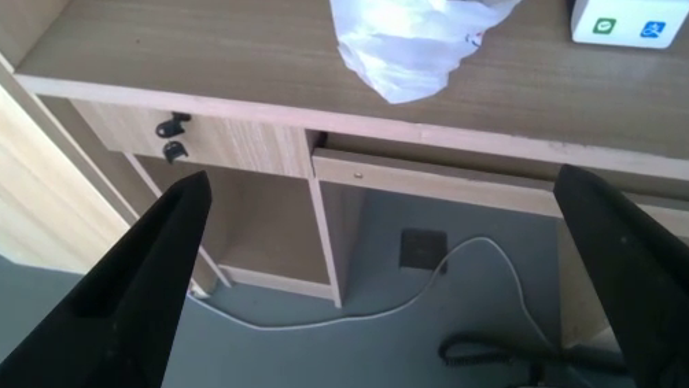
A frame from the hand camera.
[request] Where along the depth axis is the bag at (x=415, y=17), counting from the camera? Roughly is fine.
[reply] 0.35 metres from the camera.
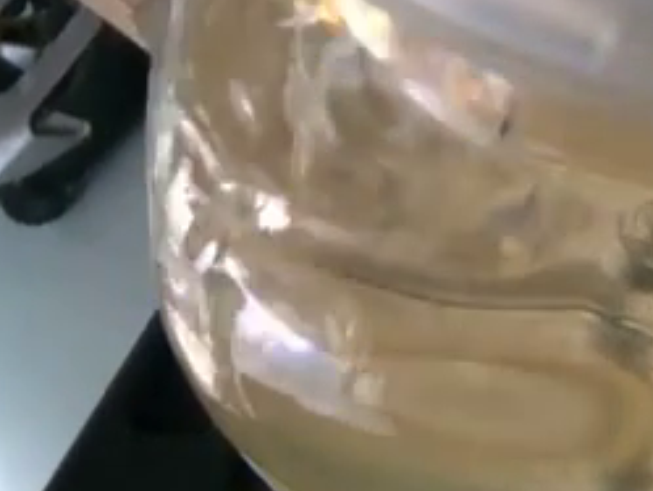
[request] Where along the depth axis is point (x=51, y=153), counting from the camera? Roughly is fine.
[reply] 1.89 metres from the camera.
